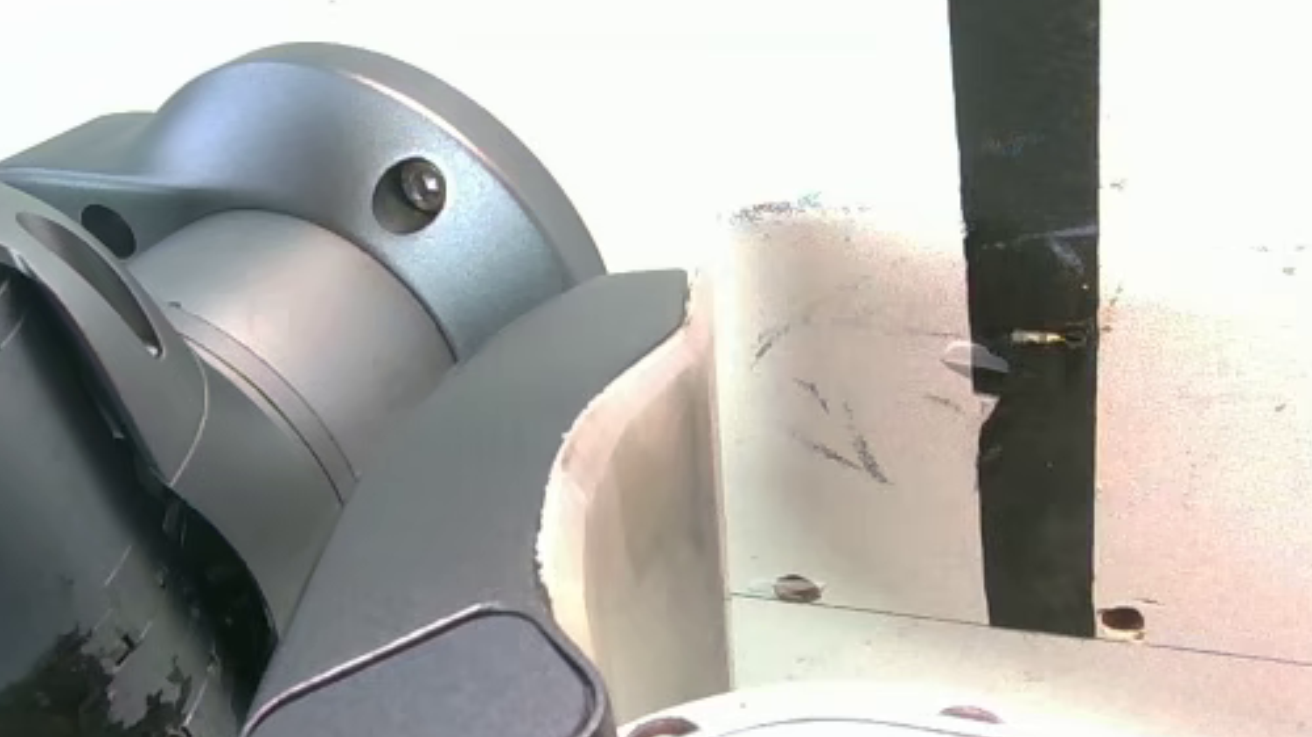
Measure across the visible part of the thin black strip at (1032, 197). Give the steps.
Physical size ≈ 1.9 cm
Edge pixels: (964, 197), (1096, 198)
Apparent size = √((1096 - 964)² + (198 - 197)²) = 132 px
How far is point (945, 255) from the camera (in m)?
0.166
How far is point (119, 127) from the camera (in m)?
0.202
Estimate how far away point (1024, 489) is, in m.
0.187
